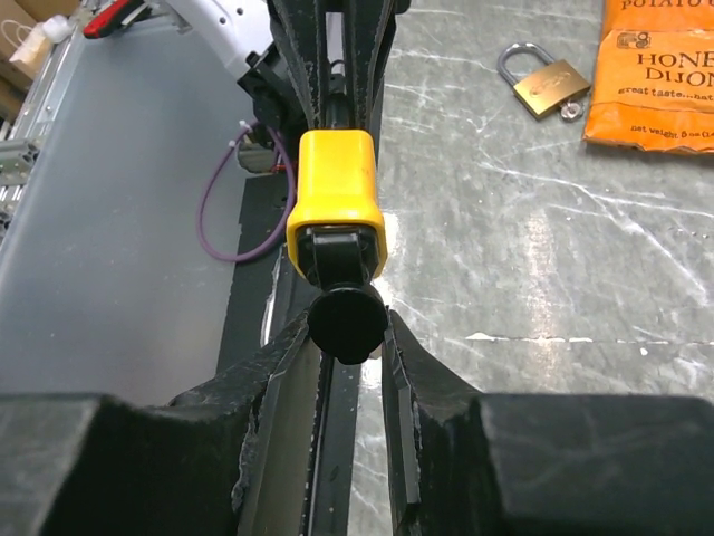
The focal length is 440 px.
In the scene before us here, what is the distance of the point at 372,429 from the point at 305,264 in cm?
32.1

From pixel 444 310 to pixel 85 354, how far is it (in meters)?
0.422

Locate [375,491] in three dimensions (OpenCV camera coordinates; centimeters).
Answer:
(0.9, 20.1, 38.8)

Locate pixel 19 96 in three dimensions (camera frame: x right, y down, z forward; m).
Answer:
(-1.616, -0.790, 2.030)

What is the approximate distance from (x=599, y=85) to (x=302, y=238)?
0.473 metres

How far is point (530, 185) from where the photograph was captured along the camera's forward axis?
1.526 ft

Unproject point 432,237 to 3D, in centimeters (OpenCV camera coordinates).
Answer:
(7.2, -3.0, 47.0)

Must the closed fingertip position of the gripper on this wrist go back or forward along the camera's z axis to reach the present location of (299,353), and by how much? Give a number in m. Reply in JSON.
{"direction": "back", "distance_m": 0.045}

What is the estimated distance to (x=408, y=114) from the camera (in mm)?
540

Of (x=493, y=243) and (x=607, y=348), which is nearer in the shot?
(x=607, y=348)

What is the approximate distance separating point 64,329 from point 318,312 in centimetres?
55.2

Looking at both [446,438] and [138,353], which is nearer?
[446,438]

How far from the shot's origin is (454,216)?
0.473 meters

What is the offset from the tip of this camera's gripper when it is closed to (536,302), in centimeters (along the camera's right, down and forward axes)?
(16.9, 1.6, 26.9)

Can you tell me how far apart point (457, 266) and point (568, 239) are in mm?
111

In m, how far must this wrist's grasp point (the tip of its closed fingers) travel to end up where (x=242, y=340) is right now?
0.351

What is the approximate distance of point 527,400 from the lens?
34 millimetres

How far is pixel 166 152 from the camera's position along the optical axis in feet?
2.005

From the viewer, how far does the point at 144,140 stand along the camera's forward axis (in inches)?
24.90

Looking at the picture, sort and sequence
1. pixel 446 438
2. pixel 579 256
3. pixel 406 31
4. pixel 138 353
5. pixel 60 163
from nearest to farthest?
pixel 446 438, pixel 579 256, pixel 138 353, pixel 406 31, pixel 60 163

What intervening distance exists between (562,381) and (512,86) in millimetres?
340

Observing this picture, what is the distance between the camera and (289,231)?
0.126 m

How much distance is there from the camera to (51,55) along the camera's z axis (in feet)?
2.531

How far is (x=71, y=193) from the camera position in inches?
24.67

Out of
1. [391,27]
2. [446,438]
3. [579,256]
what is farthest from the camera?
[579,256]

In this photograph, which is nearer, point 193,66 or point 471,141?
point 471,141

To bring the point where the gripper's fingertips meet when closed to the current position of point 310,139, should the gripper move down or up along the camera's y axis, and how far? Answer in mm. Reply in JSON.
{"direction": "up", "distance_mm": 57}
